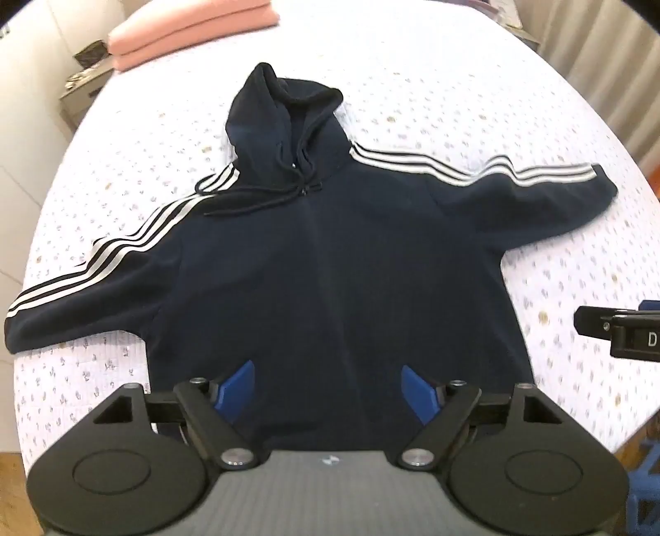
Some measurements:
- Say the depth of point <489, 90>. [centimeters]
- approx. 57.4 cm
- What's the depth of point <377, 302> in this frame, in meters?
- approx. 0.363 m
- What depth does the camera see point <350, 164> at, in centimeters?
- approx. 44.6 cm
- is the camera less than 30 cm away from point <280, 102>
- no
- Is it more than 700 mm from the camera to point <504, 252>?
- no
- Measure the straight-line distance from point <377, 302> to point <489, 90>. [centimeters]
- approx. 66.6 cm
